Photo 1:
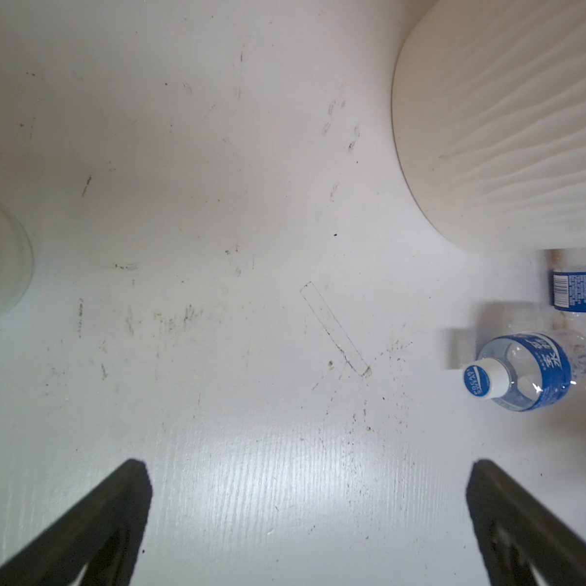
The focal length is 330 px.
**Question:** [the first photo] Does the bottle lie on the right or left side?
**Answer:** Right.

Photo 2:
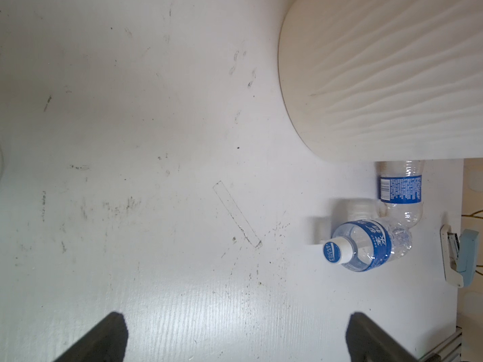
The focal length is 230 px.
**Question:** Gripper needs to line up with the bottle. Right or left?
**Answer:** Right.

